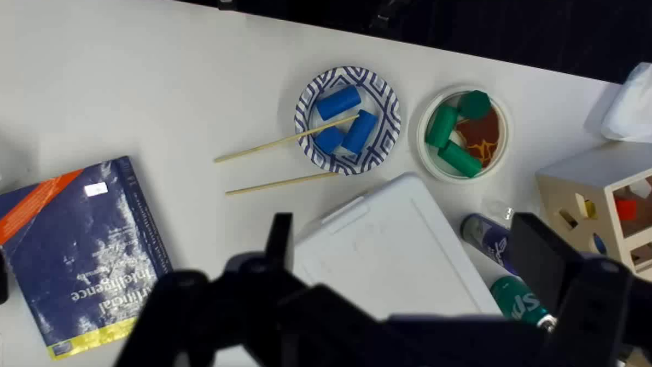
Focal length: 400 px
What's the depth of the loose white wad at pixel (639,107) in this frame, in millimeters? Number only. 628
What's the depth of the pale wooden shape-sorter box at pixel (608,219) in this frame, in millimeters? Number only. 504
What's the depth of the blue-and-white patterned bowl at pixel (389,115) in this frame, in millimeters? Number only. 580
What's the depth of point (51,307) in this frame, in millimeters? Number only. 552
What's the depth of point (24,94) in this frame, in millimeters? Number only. 547
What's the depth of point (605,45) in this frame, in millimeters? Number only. 1413
